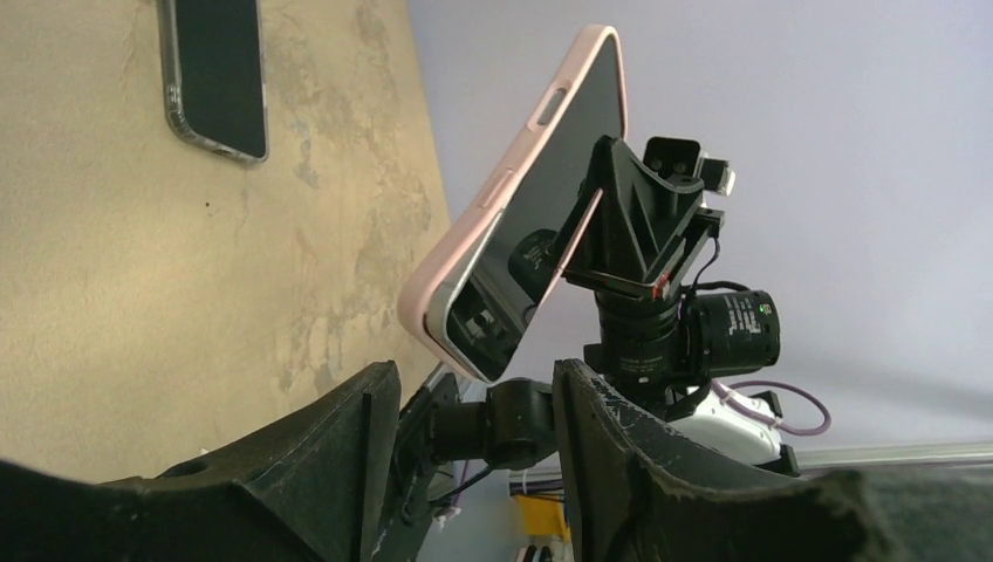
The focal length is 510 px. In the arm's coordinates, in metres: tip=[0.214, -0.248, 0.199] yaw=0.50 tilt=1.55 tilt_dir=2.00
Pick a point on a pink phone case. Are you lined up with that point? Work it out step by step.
Pink phone case: pixel (443, 258)
Spot straight below the gripper: (1, 437)
Offset right in the picture: about -0.010 m (measured in the arm's xy plane; from this camera angle, the point appears right of the landing spot)
Offset up in the picture: about 0.038 m
Picture right, in the arm's axes = (cos(yaw), sin(yaw)) = (cos(0.50), sin(0.50)) = (0.878, 0.479)
Picture up, in the arm's axes = (-sin(yaw), cos(yaw)) = (-0.479, 0.878)
Move = offset right * picture right + offset up * picture up = -0.010 * (0.878, 0.479) + 0.038 * (-0.479, 0.878) = (-0.027, 0.029) m
Goal = tip + move = (0.214, -0.248) + (-0.027, 0.029) = (0.187, -0.219) m
Length of the move = sqrt((-0.027)^2 + 0.029^2) = 0.040 m
Lined up (within 0.02 m)? 0.040 >= 0.02, so no
